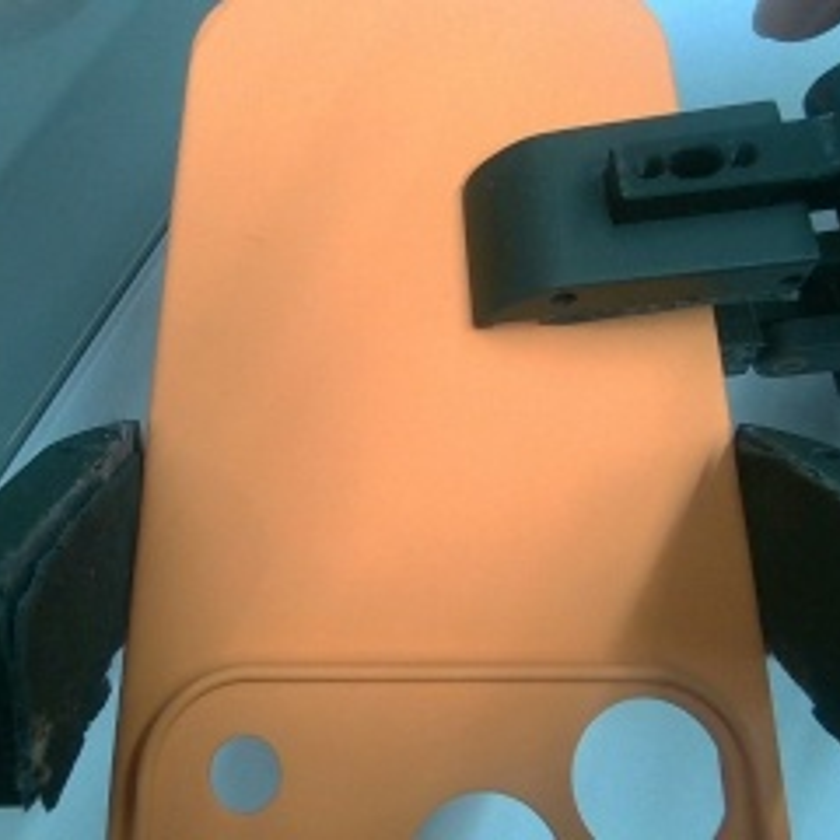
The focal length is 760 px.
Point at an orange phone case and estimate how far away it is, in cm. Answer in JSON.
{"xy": [442, 568], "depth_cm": 8.1}
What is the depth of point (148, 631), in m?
0.080
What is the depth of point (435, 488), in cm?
8.4
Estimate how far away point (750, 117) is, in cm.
7.9
